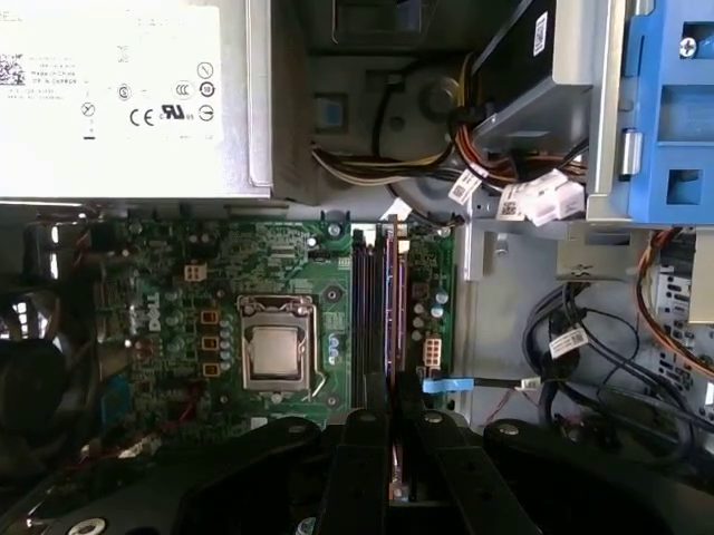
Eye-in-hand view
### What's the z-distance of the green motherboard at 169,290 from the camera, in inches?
About 11.7 inches.

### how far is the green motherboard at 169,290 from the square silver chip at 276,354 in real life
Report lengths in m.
About 0.085 metres.

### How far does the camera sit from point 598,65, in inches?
About 5.5 inches.

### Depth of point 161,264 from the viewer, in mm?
About 295 millimetres.

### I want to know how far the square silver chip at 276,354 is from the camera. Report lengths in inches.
About 11.7 inches.

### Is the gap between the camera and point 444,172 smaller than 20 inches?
Yes.

